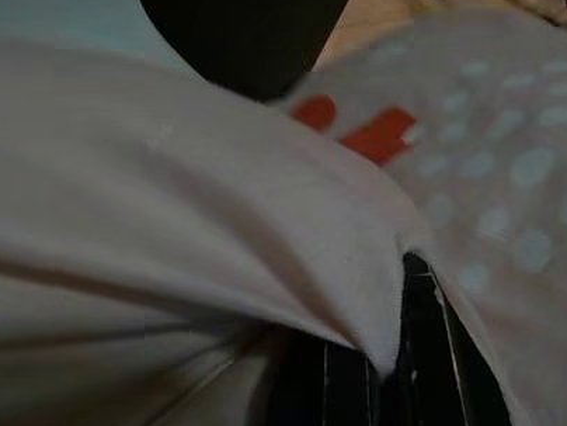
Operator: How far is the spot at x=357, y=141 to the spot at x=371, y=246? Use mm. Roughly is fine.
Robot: 158 mm
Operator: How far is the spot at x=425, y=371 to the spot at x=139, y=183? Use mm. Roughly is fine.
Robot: 49 mm
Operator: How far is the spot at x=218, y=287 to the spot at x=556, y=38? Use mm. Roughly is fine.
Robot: 234 mm
